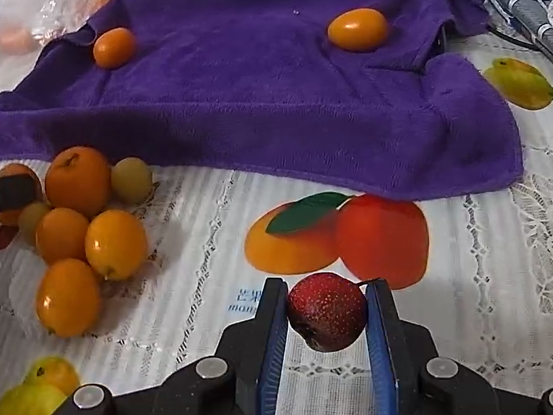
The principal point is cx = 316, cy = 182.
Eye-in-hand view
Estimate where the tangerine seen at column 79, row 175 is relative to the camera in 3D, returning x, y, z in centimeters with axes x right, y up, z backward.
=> (-13.1, 0.7, -18.6)
